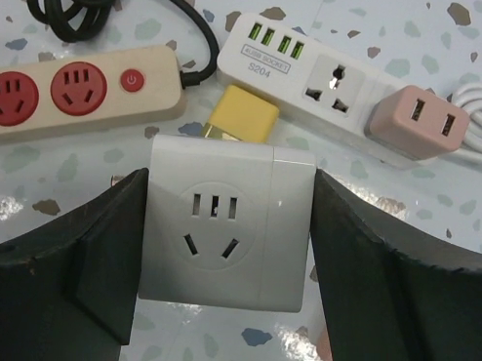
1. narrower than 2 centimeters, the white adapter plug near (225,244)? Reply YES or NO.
NO
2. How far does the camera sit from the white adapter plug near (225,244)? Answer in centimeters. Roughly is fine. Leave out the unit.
13
